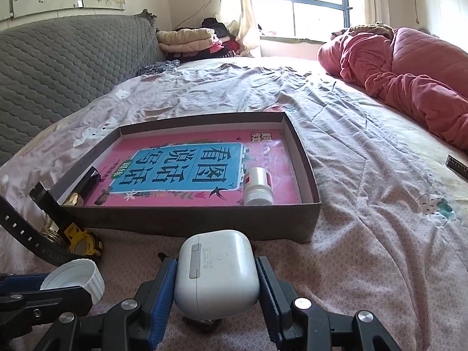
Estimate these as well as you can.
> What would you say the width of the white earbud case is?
~1.6in
